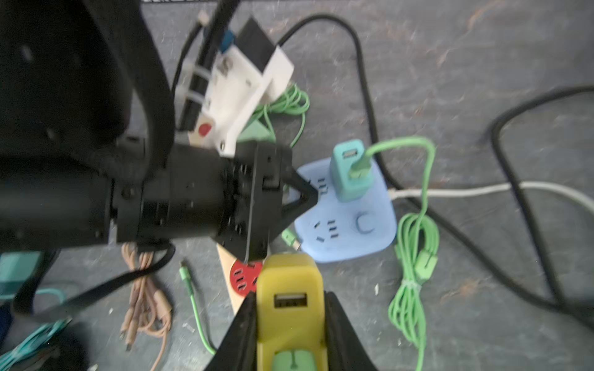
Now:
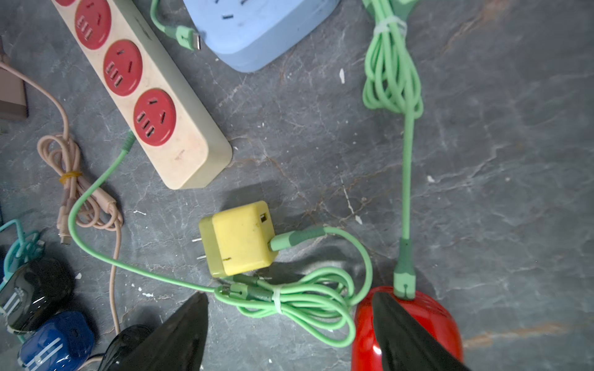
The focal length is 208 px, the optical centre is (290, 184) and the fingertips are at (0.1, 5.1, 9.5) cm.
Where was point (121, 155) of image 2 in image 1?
[185, 270]
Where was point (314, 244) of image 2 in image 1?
out of view
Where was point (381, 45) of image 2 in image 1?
[405, 292]
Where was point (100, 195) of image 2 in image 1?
[161, 302]
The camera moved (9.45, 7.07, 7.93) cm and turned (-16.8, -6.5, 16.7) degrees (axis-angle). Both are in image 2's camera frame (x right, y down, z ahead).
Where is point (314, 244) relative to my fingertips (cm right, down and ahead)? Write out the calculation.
Match in image 1: out of view, so can't triangulate
Depth by eye: about 15.0 cm
Right of the camera: about 1.7 cm
Down from the camera: about 4.0 cm
From the fingertips = (right, down, depth) - fingertips = (1.7, 4.0, 15.0) - (0.1, 5.1, 9.5) = (1.6, -1.1, 5.5) cm
Would closing now pinch that exact spot? no
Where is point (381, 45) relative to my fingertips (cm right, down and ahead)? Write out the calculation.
Match in image 1: (405, 292)
Lens distortion: small, but non-square pixels can throw off triangulation
Depth by eye: about 11.5 cm
Right of the camera: about 5.1 cm
Down from the camera: about -7.2 cm
From the fingertips = (right, down, depth) - fingertips = (5.1, -7.2, 11.5) - (0.1, 5.1, 9.5) = (5.0, -12.3, 2.0) cm
Would closing now pinch that exact spot? no
